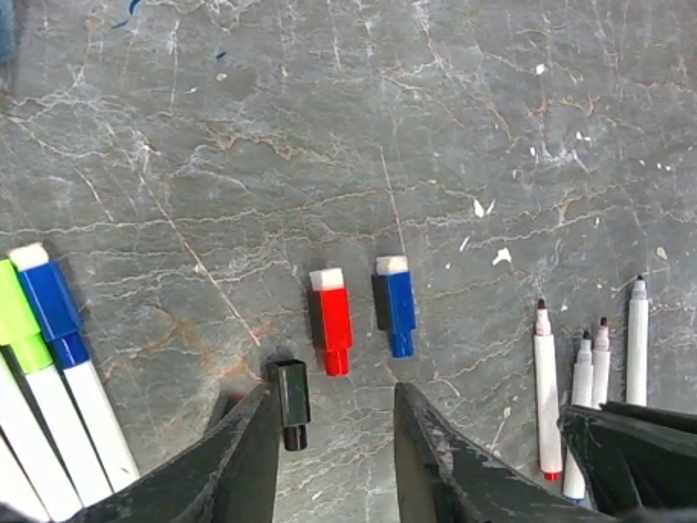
Tell the distance of the fingers tips to the blue cap near 395,306. A rough figure will do. Don't use digits.
=> ninety-two millimetres
How far to go forward till I'm level with the red cap near 329,317? A rough figure will do. Don't use digits.
=> sixty-three millimetres
